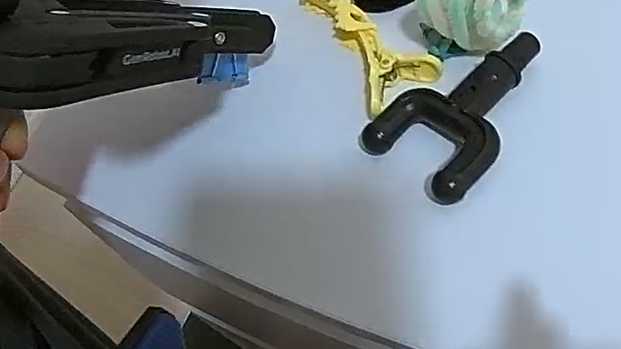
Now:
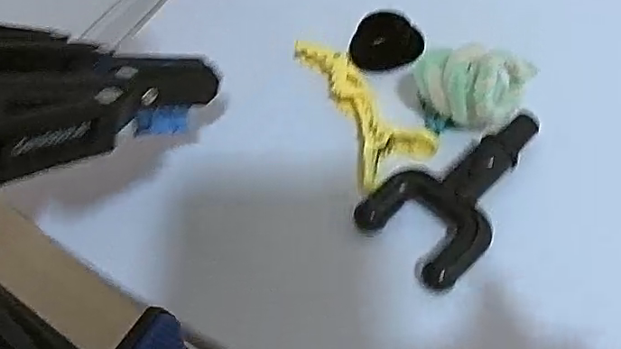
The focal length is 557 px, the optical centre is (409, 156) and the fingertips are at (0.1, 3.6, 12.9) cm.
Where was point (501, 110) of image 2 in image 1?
[502, 29]
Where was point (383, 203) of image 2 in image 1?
[390, 123]
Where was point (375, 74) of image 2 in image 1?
[379, 13]
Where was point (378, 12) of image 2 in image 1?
out of view
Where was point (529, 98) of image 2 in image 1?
[528, 21]
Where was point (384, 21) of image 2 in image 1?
out of view
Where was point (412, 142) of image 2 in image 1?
[417, 67]
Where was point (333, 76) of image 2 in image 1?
[337, 15]
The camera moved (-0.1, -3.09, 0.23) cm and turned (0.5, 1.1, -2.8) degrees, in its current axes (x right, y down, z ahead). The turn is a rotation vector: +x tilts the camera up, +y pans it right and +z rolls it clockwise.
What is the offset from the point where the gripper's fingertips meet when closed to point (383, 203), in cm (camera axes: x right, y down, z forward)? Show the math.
Same point in image 1: (390, 123)
Lens distortion: small
With the camera's turn undone = (390, 123) rotated by (-0.5, -1.1, 2.8) degrees = (381, 127)
Disparity in y = 127 - 203 = -76 px
Pixels from centre = 127 - 156 = -29 px
Depth = (focal length * move down - pixels from centre * move ahead) / disparity = (557 * (-3.09) - (-29) * 0.23) / (-76) = (-1721.13 - (-6.67)) / (-76) = -1714.46 / (-76) = 22.6 cm
Right of the camera = (x - centre x) * depth / focal length = (383 - 409) * 22.6 / 557 = -1.1 cm
Down from the camera = (y - centre y) * depth / focal length = (203 - 156) * 22.6 / 557 = 1.9 cm
Offset = (right, down, depth) - fingertips = (-1.1, 1.9, 22.6) - (0.1, 3.6, 12.9) = (-1.2, -1.7, 9.7) cm
Would closing now pinch that exact spot? no
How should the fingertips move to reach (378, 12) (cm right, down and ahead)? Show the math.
Same point in image 1: out of view, so can't triangulate
Depth by eye: about 27.9 cm
Right of the camera: about -1.6 cm
Down from the camera: about -7.4 cm
Offset = (right, down, depth) - fingertips = (-1.6, -7.4, 27.9) - (0.1, 3.6, 12.9) = (-1.7, -11.0, 15.0) cm
Would closing now pinch that exact spot? no
